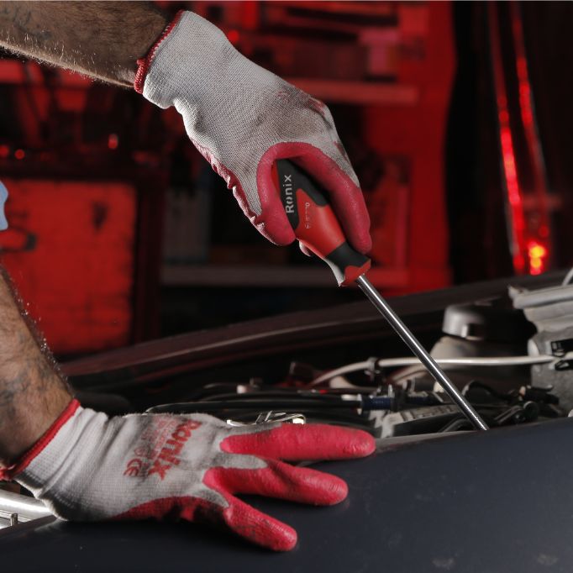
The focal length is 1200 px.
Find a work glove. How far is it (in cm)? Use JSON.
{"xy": [250, 126], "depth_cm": 79.2}
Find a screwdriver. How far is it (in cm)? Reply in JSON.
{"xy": [349, 260], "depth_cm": 80.0}
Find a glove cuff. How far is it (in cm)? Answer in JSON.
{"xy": [152, 54], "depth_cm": 80.4}
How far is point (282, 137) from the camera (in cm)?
78.3
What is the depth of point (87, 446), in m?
0.663
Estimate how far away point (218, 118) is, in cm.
80.0
